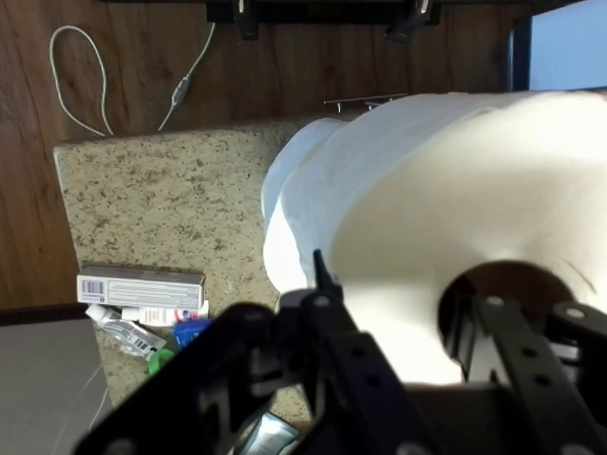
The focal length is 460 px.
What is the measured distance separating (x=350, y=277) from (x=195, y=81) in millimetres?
1314

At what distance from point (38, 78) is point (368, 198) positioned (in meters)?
1.501

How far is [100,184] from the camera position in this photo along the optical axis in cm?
53.0

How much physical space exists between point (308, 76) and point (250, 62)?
173 mm

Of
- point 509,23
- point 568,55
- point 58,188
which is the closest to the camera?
point 568,55

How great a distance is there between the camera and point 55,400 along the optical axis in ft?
3.384

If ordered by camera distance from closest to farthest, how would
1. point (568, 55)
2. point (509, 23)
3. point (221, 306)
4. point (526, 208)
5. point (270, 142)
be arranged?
1. point (526, 208)
2. point (270, 142)
3. point (221, 306)
4. point (568, 55)
5. point (509, 23)

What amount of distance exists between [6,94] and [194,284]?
1.197 m

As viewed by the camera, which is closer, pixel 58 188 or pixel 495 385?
pixel 495 385

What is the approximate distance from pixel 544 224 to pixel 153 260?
0.489m

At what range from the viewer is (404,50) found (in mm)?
1319

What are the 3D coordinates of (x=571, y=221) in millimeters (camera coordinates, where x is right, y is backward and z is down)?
(79, -138, -2)

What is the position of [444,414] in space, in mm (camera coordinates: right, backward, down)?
(27, -89, 36)

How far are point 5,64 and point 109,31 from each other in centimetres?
32.5

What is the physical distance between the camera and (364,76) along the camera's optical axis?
1.339m

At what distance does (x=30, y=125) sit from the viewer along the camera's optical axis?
4.516 ft

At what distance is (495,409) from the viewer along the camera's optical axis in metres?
0.090

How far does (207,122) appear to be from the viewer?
1372mm

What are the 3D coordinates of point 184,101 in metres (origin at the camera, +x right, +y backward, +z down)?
(-0.351, -1.357, -0.371)

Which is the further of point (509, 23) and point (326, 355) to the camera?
point (509, 23)

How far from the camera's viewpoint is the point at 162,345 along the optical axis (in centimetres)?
58.2

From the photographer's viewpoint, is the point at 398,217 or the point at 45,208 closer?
the point at 398,217

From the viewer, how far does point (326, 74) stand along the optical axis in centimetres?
133.6
